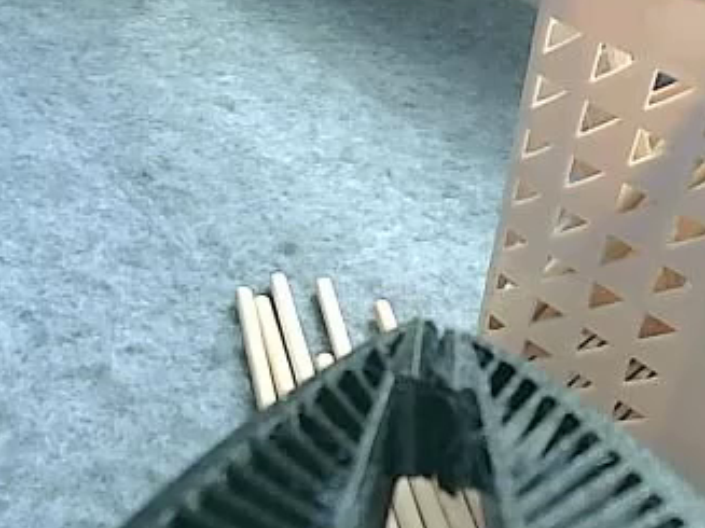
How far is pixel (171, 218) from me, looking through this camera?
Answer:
37.1 cm
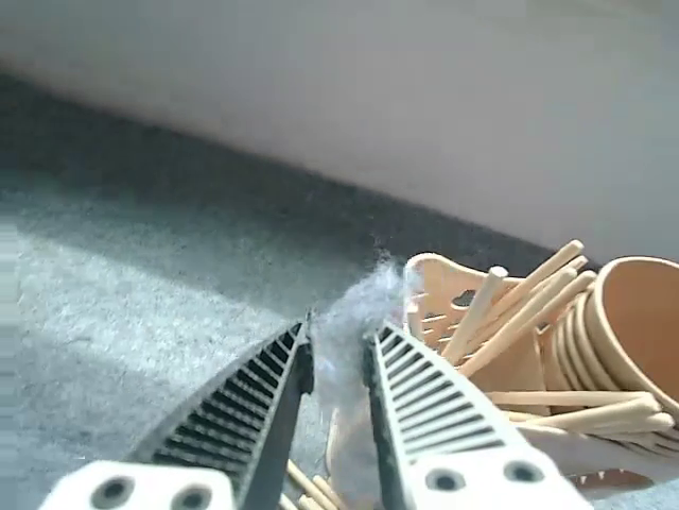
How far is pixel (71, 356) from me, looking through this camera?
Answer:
31.9 cm
